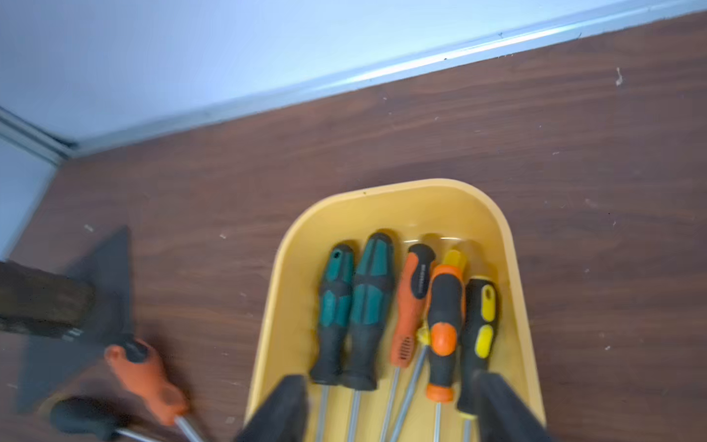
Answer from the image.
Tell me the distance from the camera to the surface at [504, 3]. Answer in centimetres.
32.1 cm.
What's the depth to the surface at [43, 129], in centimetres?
58.6 cm.
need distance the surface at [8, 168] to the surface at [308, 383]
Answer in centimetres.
64.0 cm.
